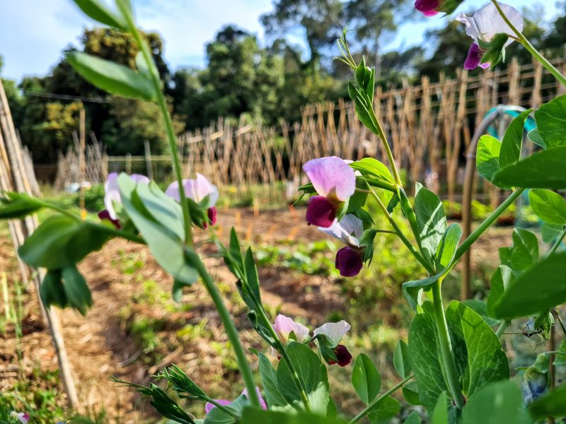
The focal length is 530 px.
(1) The green leaf at x=465, y=350 — how wide is it in reality, in inches?
Solution: around 1.9 inches
(2) What's the range from the camera to the pea flower at x=328, y=189, in inches?
Solution: around 10.1 inches
(3) For this image, determine the depth of the green leaf at x=465, y=350. Give it in inches.
Solution: around 10.2 inches
(4) What's the span of the pea flower at x=328, y=189 along its longest direction, in inches?
Solution: around 1.4 inches
